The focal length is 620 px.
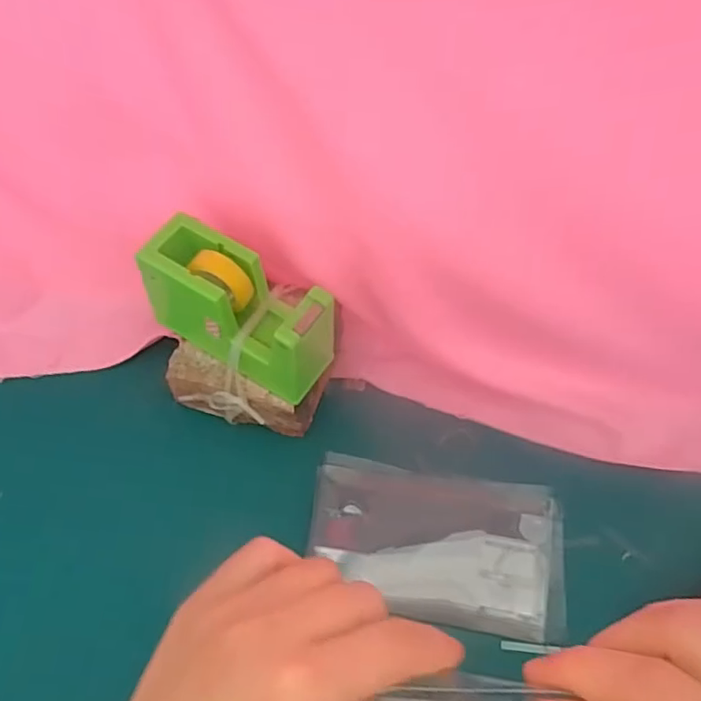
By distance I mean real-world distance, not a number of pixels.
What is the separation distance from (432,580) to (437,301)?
194 mm

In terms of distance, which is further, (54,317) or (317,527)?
(54,317)

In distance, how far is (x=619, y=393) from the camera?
481 millimetres

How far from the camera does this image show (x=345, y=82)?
360 mm

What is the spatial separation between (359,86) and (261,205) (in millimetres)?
104

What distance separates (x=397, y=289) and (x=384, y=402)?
97 millimetres

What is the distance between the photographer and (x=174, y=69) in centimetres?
37.7

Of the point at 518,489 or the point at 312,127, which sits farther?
the point at 518,489

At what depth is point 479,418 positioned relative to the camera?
0.48 metres

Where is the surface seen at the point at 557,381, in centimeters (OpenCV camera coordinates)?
(15.9, 2.5, 48.7)

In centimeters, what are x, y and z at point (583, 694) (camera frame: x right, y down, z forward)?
(6.9, 10.2, 17.7)

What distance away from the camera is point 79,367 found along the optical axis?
49.8 centimetres

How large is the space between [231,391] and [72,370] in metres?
0.16

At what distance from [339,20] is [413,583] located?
1.130 ft

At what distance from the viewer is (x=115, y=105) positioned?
0.41 meters

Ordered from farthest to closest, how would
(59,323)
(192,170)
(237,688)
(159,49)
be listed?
(59,323), (192,170), (159,49), (237,688)

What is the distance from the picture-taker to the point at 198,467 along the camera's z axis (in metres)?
0.51

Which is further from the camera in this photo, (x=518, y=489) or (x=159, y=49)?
(x=518, y=489)

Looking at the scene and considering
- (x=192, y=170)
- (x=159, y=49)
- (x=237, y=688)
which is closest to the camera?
(x=237, y=688)

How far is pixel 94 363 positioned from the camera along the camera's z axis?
1.632 ft

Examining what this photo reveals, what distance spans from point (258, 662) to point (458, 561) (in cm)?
27.7

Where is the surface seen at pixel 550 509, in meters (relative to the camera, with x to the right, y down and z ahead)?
(0.141, 0.113, 0.436)

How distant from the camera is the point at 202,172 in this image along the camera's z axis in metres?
0.42
